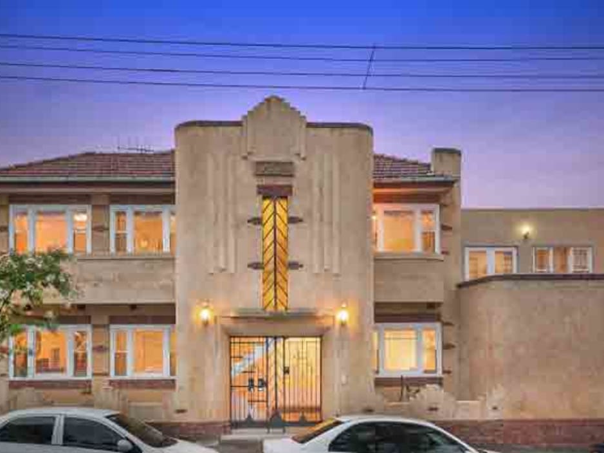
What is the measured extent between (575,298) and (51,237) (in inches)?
550

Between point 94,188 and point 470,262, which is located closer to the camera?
point 94,188

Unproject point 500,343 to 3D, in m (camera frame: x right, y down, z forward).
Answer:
(4.78, 2.81, 18.97)

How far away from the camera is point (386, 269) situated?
69.1ft

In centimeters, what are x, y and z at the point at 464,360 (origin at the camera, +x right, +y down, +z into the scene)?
(447, 368, 2175)

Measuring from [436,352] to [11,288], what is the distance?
1159 centimetres

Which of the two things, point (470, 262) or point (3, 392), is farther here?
point (470, 262)

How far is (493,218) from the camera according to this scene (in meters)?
25.5

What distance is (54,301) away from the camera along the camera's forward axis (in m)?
20.6

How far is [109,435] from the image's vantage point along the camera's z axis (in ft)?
40.7

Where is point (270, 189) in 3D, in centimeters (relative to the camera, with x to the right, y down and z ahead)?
(-76, -89, 1901)

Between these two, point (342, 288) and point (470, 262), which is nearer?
point (342, 288)

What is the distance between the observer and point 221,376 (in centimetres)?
1855

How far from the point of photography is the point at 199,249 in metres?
18.8

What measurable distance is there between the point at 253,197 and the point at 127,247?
16.2ft

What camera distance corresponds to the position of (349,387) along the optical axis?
1868 centimetres

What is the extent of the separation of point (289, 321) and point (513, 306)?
5393 millimetres

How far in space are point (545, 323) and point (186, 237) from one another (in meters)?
8.80

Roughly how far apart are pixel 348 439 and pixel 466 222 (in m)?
14.1

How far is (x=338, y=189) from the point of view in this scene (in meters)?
19.2

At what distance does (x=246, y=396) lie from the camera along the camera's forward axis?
19.4 m
